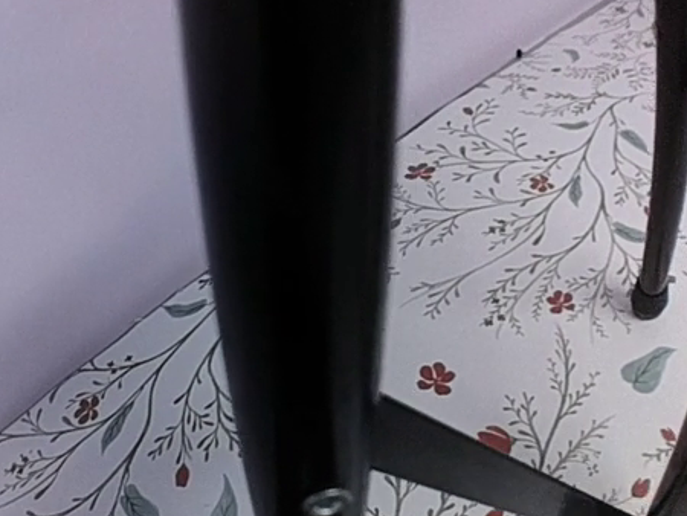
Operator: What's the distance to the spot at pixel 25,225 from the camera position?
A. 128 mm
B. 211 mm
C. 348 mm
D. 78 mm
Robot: B. 211 mm
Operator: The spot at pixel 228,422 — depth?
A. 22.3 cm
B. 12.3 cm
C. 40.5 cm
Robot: A. 22.3 cm
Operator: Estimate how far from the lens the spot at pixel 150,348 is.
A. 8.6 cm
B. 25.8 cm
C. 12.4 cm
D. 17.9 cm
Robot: B. 25.8 cm
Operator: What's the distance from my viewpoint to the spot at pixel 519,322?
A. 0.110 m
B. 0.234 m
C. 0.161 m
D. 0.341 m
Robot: B. 0.234 m
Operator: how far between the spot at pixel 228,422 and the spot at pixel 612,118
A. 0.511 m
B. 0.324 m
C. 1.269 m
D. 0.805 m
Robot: B. 0.324 m
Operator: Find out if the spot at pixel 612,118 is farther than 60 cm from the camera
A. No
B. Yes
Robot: A. No
